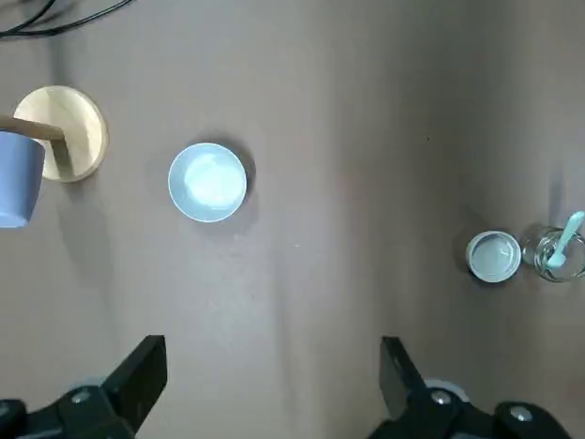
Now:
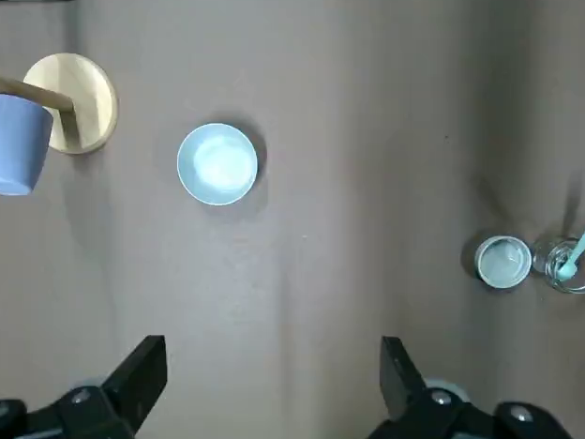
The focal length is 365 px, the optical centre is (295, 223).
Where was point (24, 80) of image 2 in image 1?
[14, 115]
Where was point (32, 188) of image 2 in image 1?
[28, 219]
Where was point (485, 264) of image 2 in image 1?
[476, 259]
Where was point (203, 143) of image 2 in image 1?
[193, 163]
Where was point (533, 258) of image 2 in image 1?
[523, 250]
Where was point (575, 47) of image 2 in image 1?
[543, 45]
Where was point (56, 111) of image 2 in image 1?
[48, 142]
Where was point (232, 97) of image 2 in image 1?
[217, 116]
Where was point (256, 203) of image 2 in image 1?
[248, 217]
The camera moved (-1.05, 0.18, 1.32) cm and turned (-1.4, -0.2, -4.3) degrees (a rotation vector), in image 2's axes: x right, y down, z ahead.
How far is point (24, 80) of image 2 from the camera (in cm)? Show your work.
Same point in image 1: (14, 115)
Lens distortion: small
With the camera's turn undone = (14, 115) rotated by (1.4, 0.2, 4.3) degrees = (23, 85)
Parallax in y = 85 − 80 = 5 px, too small to triangulate
Depth ≈ 56.0 cm
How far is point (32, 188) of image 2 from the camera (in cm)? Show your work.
Same point in image 1: (28, 219)
Lens distortion: small
With the camera's turn undone = (28, 219) rotated by (1.4, 0.2, 4.3) degrees = (31, 190)
Parallax in y = 190 − 188 = 2 px, too small to triangulate
Depth ≈ 44.6 cm
